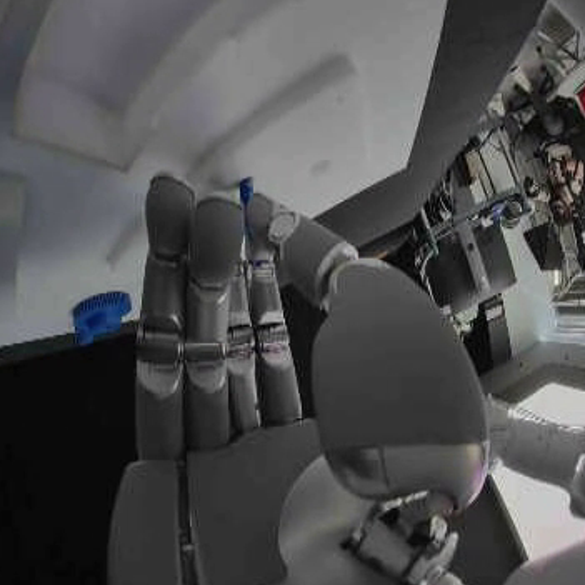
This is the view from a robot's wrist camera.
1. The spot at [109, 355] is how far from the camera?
32.3 centimetres
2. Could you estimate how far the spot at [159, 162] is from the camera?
8.4 centimetres
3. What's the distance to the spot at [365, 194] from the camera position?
25.2 centimetres
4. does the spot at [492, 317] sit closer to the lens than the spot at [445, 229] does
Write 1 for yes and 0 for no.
0
